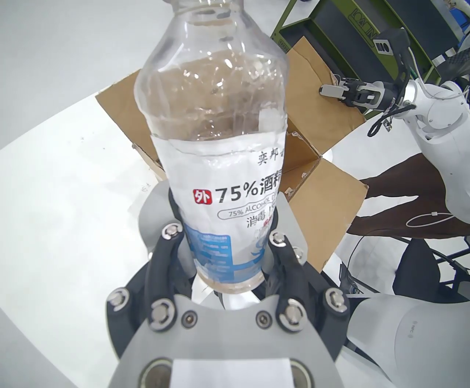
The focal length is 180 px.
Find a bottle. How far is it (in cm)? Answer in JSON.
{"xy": [209, 90], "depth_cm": 5.9}
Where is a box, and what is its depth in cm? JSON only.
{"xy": [325, 198], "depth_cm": 36.0}
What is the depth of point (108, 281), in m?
0.393
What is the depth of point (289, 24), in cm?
89.7
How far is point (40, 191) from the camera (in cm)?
37.7
